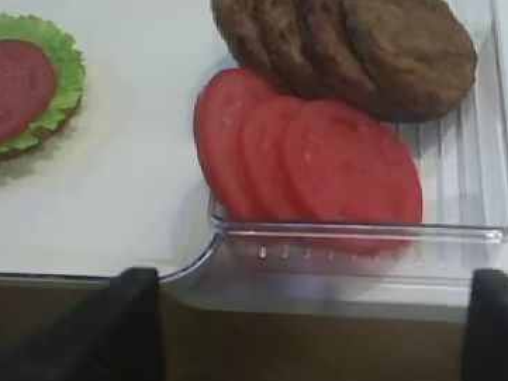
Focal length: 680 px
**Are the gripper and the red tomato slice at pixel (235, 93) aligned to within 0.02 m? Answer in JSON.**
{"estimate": false}

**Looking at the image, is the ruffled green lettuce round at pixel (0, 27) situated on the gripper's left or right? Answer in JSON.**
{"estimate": "left"}

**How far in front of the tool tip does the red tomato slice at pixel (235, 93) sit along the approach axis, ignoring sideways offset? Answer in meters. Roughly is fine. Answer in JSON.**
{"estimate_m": 0.21}

